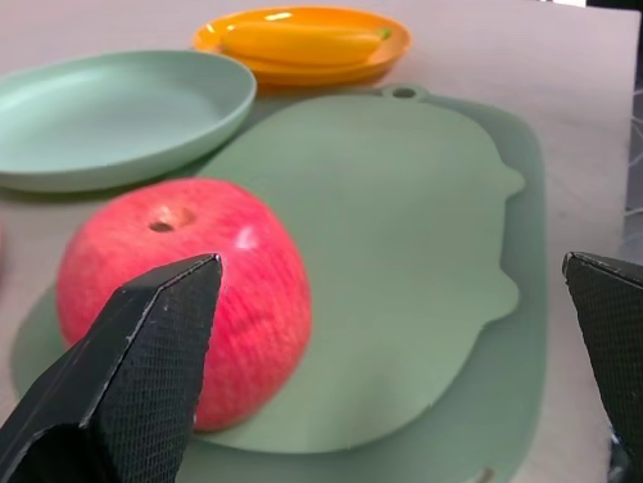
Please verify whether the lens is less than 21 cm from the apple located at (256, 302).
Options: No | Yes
Yes
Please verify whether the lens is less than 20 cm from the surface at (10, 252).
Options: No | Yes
No
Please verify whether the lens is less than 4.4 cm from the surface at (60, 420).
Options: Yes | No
No
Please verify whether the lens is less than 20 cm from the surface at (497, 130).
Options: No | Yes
No
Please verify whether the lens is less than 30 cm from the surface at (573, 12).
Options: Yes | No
No
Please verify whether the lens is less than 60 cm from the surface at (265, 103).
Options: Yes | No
Yes
